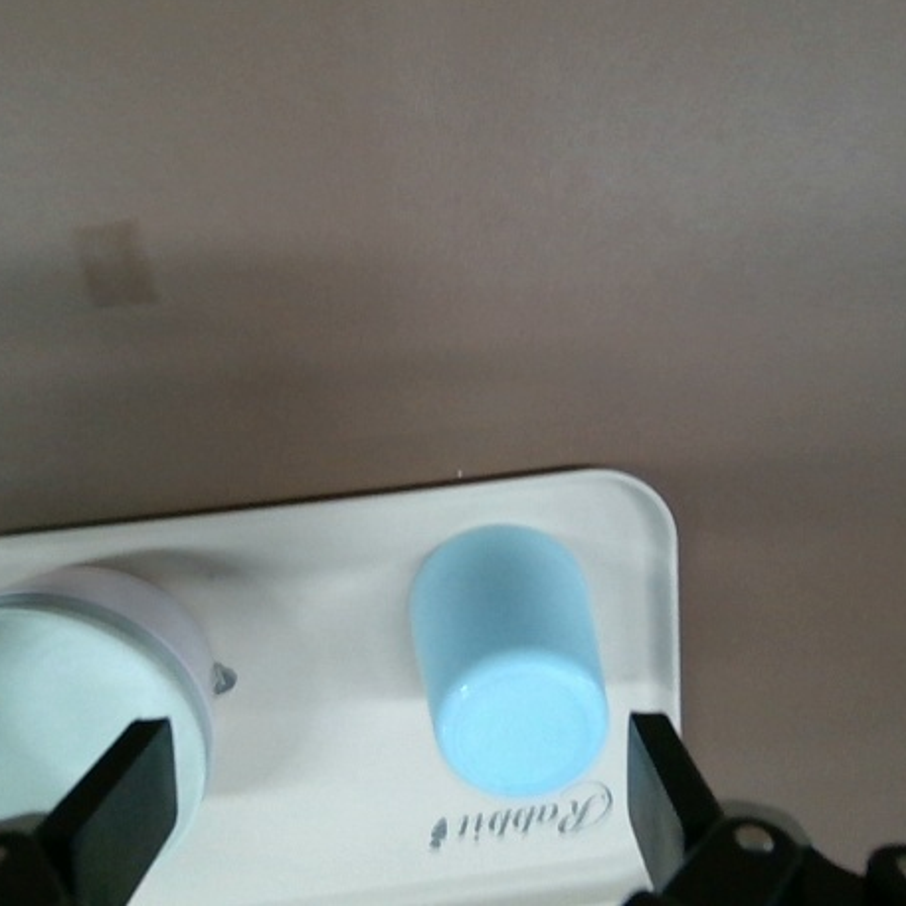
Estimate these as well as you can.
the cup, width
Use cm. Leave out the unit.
6.1
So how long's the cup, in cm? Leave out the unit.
10.4
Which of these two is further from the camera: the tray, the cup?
tray
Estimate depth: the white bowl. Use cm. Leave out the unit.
30.5
